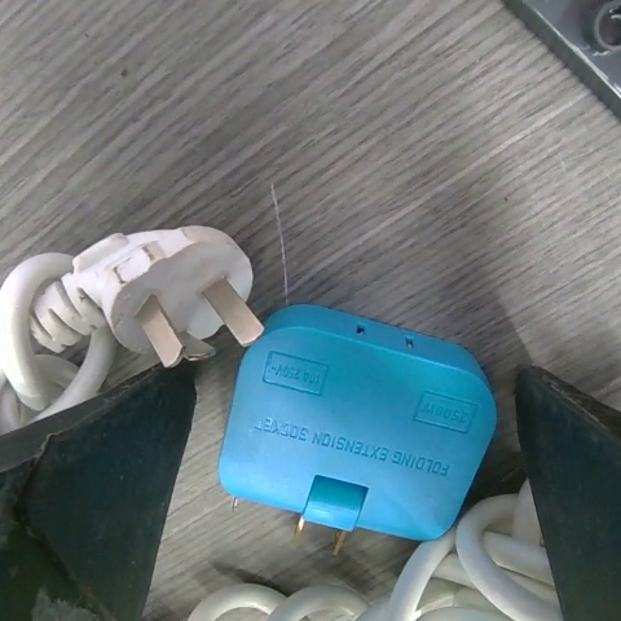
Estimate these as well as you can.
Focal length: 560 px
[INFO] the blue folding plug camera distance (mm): 138
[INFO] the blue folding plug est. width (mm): 64
